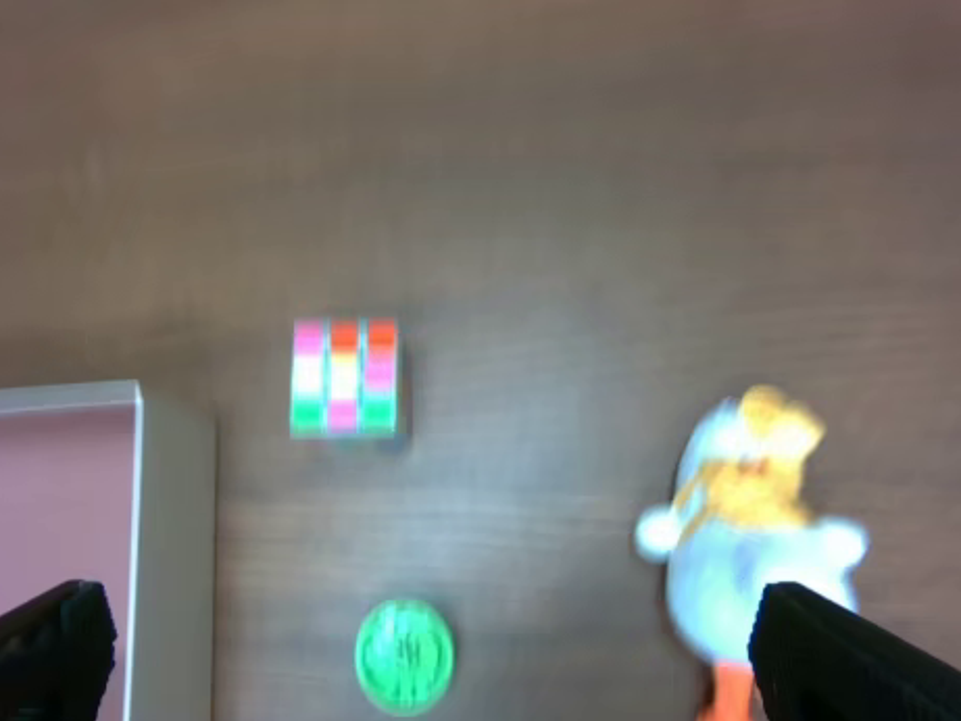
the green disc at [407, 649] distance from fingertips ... 269 mm
